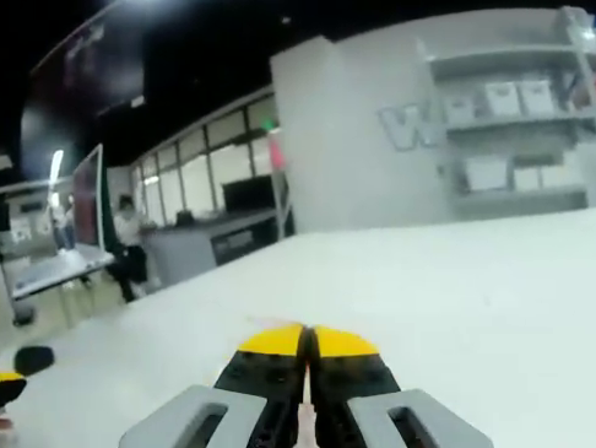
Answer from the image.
Of the two, the surface at (390, 302) and the surface at (493, 53), the one nearest the camera is the surface at (390, 302).
Seen from the camera, the surface at (281, 118) lies at a depth of 2.77 meters.
In terms of distance to the camera, between the surface at (168, 259) and the surface at (145, 312) the larger belongs to the surface at (168, 259).
